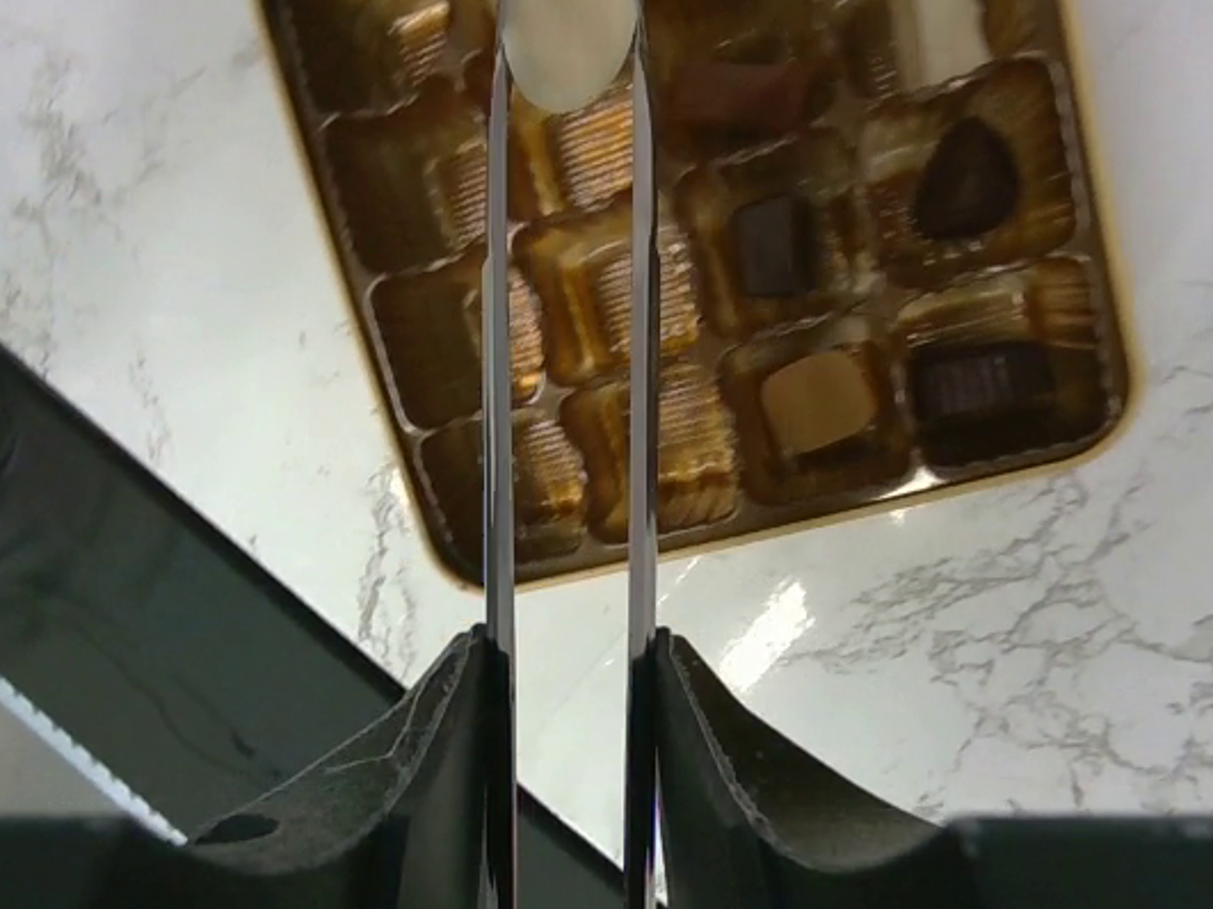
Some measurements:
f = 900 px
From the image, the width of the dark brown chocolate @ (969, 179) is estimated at 2.3 cm.
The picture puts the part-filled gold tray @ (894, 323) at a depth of 23.6 cm.
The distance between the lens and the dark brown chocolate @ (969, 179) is 21.6 cm.
